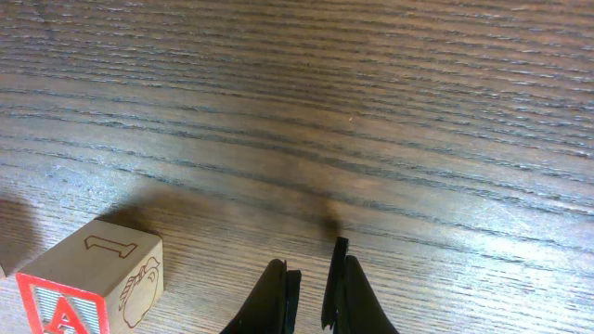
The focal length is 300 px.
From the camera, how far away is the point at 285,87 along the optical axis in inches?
3.36

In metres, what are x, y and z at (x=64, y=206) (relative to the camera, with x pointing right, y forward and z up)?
(-0.091, 0.118, -0.016)

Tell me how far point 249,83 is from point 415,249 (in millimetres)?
74

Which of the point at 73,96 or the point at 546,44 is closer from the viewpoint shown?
the point at 546,44

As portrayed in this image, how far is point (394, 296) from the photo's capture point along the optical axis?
107mm

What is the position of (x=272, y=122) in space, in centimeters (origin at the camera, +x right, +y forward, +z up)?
(-0.7, 9.0, 1.3)

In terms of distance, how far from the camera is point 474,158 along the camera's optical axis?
0.275 ft

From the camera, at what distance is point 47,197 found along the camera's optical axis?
117mm

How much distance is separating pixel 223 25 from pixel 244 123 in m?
0.028

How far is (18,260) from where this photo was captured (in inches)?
5.33

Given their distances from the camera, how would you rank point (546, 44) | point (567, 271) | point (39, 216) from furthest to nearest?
point (39, 216)
point (567, 271)
point (546, 44)

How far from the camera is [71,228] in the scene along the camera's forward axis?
0.122 m

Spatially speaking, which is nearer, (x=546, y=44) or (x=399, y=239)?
(x=546, y=44)

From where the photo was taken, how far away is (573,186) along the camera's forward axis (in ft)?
0.268

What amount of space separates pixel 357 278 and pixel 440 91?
0.053 meters

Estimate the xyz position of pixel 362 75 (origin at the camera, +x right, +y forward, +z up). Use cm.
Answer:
(1.8, 8.0, 2.4)

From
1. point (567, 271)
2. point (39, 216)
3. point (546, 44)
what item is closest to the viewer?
point (546, 44)

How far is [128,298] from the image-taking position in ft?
0.331

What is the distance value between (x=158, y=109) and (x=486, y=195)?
4.04 inches

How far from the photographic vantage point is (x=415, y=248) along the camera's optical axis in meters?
0.098

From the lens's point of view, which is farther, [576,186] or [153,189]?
[153,189]

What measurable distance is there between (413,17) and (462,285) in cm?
8.6
